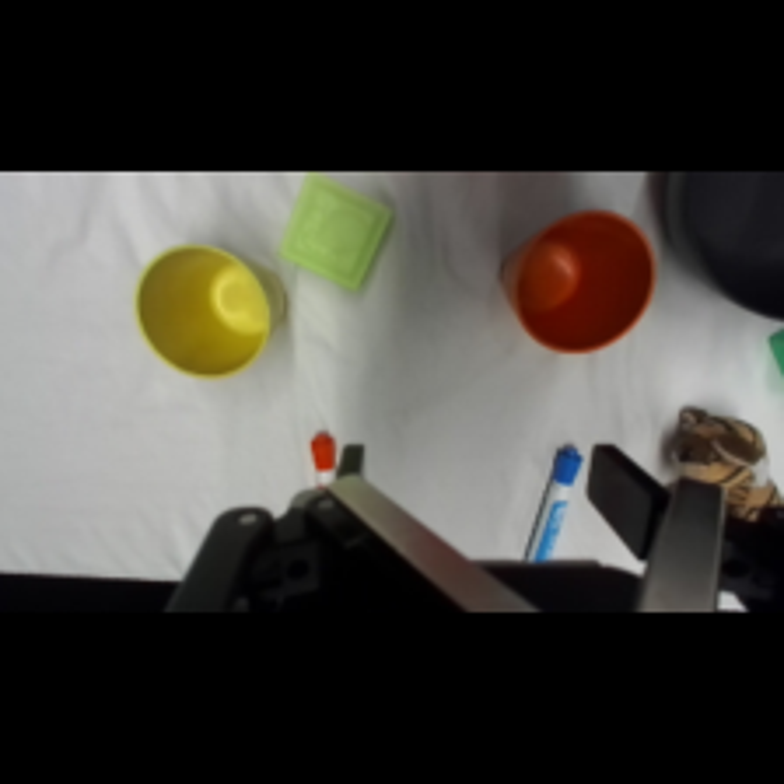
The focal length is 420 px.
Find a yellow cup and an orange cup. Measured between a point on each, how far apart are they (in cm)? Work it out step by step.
Yellow cup: pixel (208, 309), depth ≈ 32.2 cm
Orange cup: pixel (582, 281), depth ≈ 30.9 cm
Gap in the image plane ≈ 27.9 cm
Depth gap = 32.2 − 30.9 = 1.3 cm
Distance = √(gap in the image plane² + depth gap²) = √(27.9² + 1.3²) = 27.9 cm
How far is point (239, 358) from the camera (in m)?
0.298
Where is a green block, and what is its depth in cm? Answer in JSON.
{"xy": [341, 232], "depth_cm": 25.7}
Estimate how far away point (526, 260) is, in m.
0.313
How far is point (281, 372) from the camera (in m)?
0.343
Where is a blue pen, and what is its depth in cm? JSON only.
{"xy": [558, 498], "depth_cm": 36.8}
